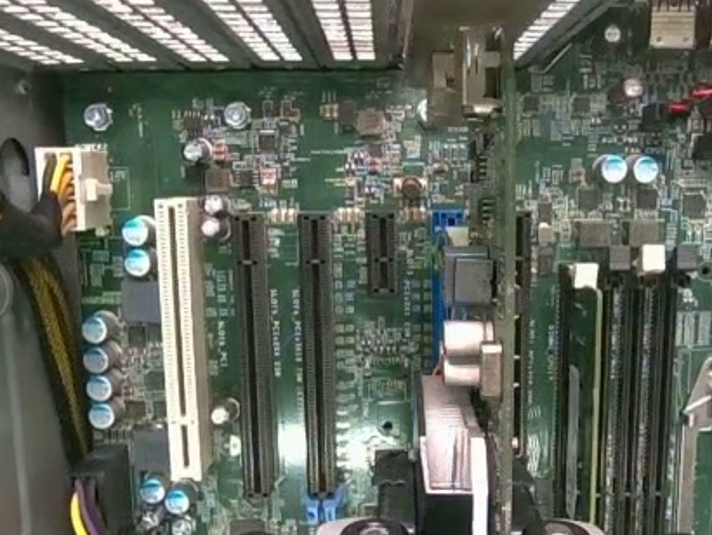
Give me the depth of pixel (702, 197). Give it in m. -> Depth: 0.208 m.
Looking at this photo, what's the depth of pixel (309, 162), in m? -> I'd say 0.212 m.
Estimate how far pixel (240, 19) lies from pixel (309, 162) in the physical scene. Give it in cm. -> About 6.7 cm, straight-line.
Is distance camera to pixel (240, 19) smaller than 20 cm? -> Yes.
